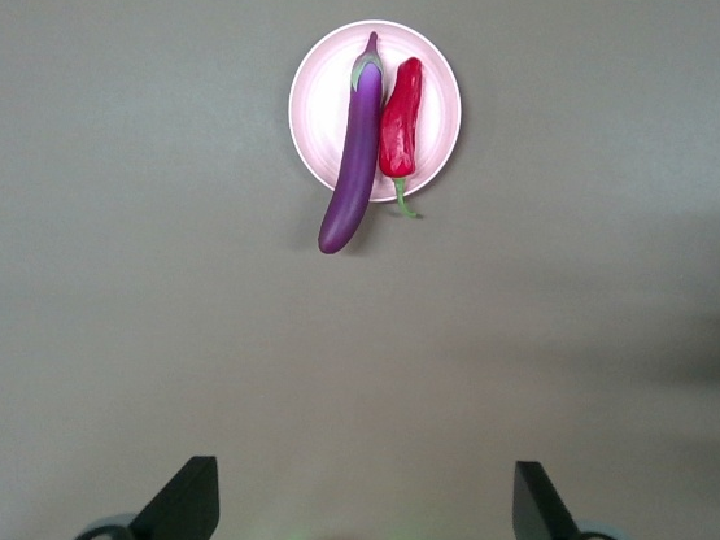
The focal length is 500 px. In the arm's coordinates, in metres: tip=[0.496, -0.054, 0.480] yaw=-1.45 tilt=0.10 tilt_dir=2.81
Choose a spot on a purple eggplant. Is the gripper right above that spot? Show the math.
Purple eggplant: pixel (358, 165)
Where the gripper would land: (406, 281)
Error right in the image ≈ -0.048 m
Error up in the image ≈ 0.139 m
Image right, in the arm's axes = (cos(yaw), sin(yaw)) = (cos(-1.45), sin(-1.45)) = (0.121, -0.993)
Image up, in the arm's axes = (-sin(yaw), cos(yaw)) = (0.993, 0.121)
Move = error right * image right + error up * image up = -0.048 * (0.121, -0.993) + 0.139 * (0.993, 0.121) = (0.132, 0.064) m
Goal = tip + move = (0.496, -0.054) + (0.132, 0.064) = (0.628, 0.010) m
Length of the move = sqrt(0.132^2 + 0.064^2) = 0.147 m
Lined up (within 0.02 m)? 0.147 >= 0.02, so no
